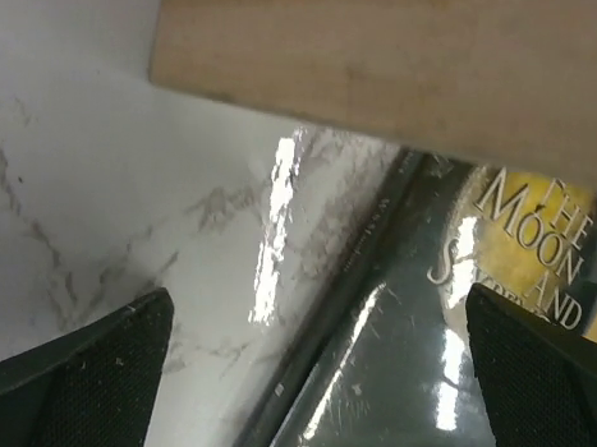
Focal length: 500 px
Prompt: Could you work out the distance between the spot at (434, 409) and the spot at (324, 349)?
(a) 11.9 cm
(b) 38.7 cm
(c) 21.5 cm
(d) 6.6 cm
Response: d

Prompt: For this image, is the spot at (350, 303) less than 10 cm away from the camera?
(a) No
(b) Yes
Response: a

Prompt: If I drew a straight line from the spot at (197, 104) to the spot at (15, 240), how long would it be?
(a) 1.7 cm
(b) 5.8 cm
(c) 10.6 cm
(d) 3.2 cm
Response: b

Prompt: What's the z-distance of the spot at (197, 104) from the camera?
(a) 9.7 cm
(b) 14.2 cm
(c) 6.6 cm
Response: b

